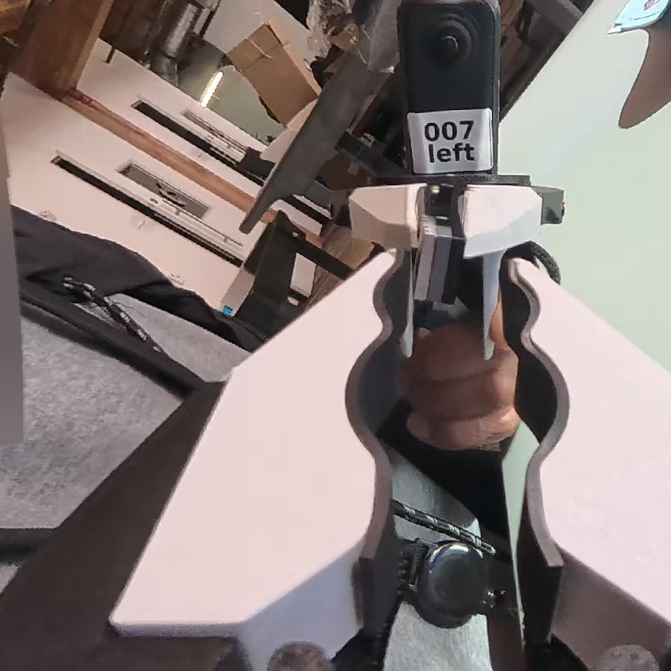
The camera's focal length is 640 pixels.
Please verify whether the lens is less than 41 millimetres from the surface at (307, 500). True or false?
False.
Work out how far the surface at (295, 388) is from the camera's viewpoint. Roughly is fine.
10 centimetres.
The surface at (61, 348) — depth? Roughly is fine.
30 centimetres.
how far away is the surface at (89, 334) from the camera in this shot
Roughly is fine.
30 centimetres.
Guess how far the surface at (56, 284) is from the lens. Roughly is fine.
33 centimetres.
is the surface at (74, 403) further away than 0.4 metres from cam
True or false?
False.
